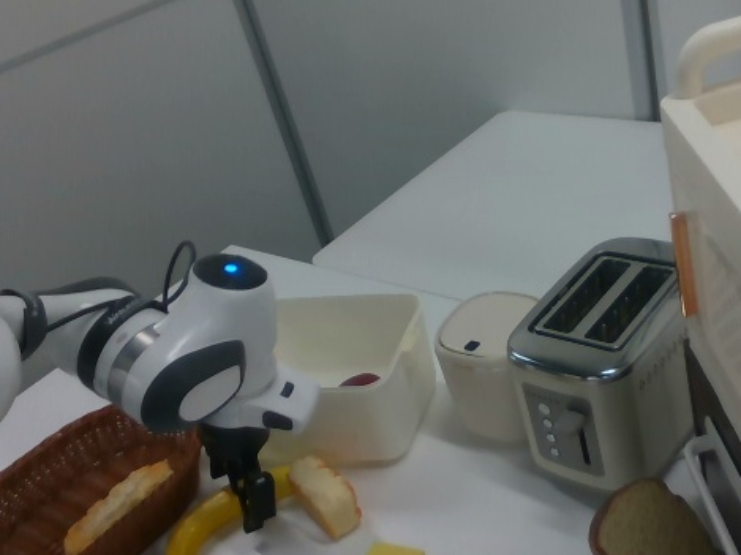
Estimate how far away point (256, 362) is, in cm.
96.4
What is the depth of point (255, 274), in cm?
92.7
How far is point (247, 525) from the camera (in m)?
1.093
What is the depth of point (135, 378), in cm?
86.2
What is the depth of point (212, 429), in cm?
101.2
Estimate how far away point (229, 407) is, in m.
0.979
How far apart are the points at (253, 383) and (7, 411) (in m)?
0.295
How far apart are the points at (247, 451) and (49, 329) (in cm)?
25.8
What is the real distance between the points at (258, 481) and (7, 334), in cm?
38.7
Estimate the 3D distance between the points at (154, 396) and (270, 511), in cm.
25.9
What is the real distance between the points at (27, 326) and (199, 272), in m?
0.156
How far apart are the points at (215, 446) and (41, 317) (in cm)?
25.0
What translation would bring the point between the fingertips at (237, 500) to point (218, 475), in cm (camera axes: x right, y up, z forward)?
-2.8, 2.6, 2.1
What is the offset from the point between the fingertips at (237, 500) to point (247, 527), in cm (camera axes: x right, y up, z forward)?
2.1, -2.1, -4.2
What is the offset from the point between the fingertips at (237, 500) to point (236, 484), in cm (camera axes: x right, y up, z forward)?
1.6, 3.3, -7.2
